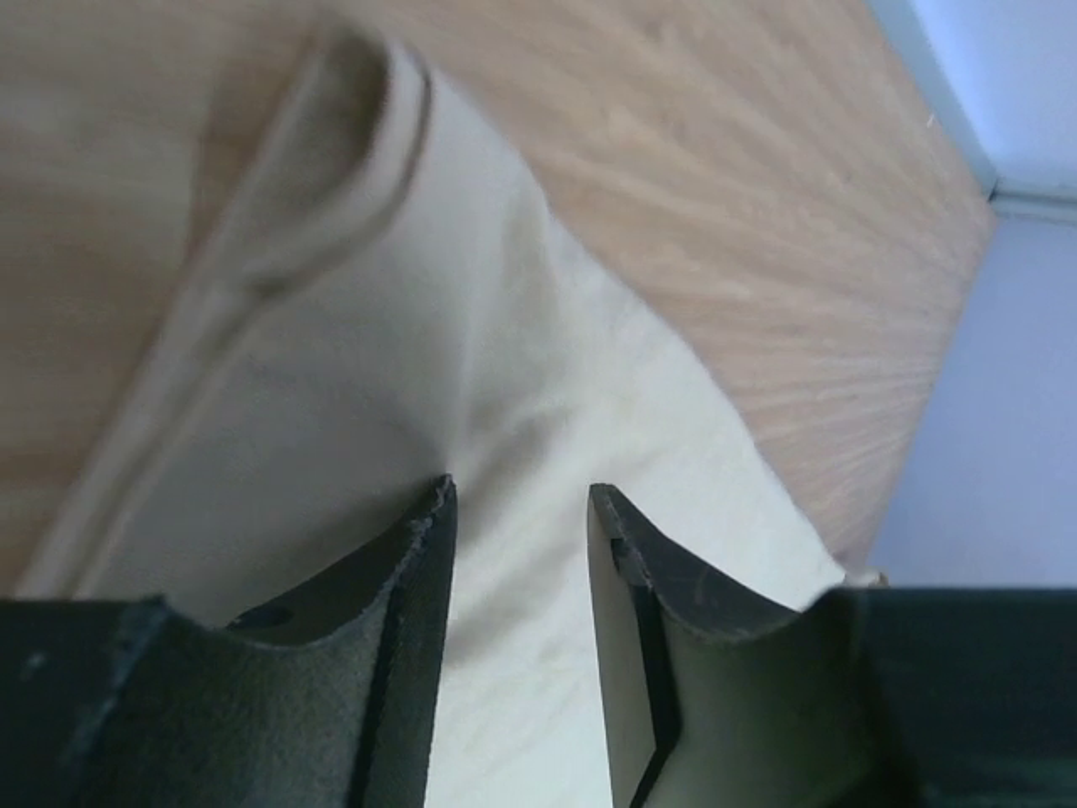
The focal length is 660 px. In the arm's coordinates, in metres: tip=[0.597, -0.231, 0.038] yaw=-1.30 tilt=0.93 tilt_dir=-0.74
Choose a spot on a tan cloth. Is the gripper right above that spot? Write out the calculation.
Tan cloth: pixel (391, 320)
Going straight down, the gripper lands at: (492, 473)
Error right in the picture ≈ -0.025 m
Error up in the picture ≈ 0.043 m
Picture right, in the arm's axes = (cos(yaw), sin(yaw)) = (cos(-1.30), sin(-1.30)) = (0.267, -0.964)
Picture up, in the arm's axes = (-sin(yaw), cos(yaw)) = (0.964, 0.267)
Move = error right × picture right + error up × picture up = -0.025 × (0.267, -0.964) + 0.043 × (0.964, 0.267) = (0.035, 0.036) m
Target = tip + move = (0.597, -0.231) + (0.035, 0.036) = (0.632, -0.195) m
Length of the move = √(0.035² + 0.036²) = 0.050 m
Lined up (within 0.02 m)? 0.050 ≥ 0.02, so no
